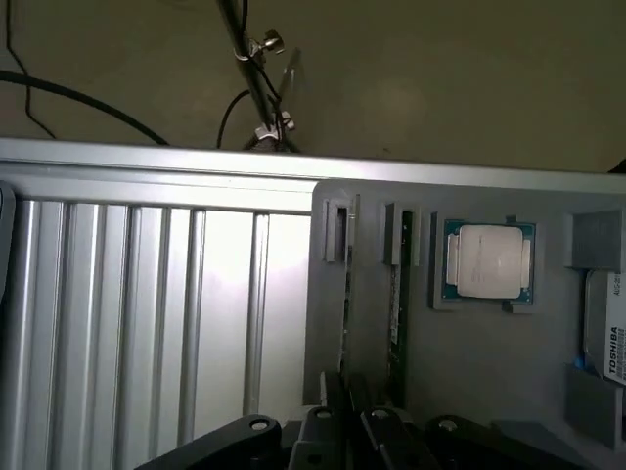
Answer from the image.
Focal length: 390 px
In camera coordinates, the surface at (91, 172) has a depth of 24 centimetres.
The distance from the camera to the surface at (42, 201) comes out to 23 centimetres.
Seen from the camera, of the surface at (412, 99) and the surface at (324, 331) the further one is the surface at (412, 99).
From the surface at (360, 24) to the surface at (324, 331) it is 112 centimetres.
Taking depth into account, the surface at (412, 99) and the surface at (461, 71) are 17 centimetres apart.
